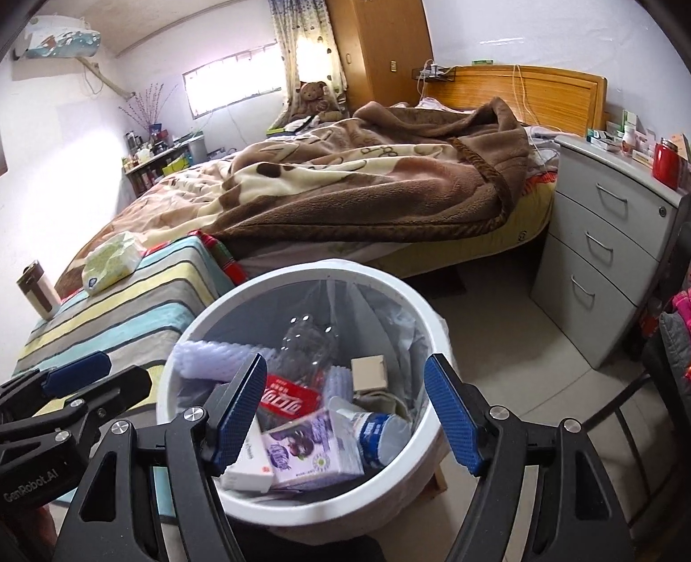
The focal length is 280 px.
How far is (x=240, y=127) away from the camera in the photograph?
7.276 ft

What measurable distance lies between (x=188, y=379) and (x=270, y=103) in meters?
2.678

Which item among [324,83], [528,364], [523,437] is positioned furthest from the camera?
[324,83]

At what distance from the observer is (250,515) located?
0.104 meters

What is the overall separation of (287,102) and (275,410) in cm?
255.2

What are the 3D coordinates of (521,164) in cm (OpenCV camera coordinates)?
(42.9, -28.7, 52.9)

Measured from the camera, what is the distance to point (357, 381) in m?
0.231

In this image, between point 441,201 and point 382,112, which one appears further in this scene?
point 382,112

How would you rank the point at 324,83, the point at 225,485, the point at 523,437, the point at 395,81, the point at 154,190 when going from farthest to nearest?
the point at 324,83 → the point at 395,81 → the point at 154,190 → the point at 225,485 → the point at 523,437

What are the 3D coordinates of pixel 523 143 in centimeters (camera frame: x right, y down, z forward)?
(45.6, -35.5, 53.0)

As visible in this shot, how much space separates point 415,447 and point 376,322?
5.91 inches

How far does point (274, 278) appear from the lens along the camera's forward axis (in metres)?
0.278

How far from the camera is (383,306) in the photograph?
25.3 cm

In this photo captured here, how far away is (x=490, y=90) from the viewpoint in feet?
3.380

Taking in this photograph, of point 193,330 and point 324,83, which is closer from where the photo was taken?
point 193,330

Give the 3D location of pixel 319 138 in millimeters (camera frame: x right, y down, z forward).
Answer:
(-93, -521, 906)

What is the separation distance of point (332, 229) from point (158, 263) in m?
0.325

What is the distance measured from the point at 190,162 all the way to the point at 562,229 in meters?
2.500

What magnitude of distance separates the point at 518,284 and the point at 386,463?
95.4cm

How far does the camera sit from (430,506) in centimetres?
39.4

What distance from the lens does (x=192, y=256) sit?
394 millimetres

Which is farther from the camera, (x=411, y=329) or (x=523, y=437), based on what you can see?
(x=411, y=329)

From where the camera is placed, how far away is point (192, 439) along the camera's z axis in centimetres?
5.9
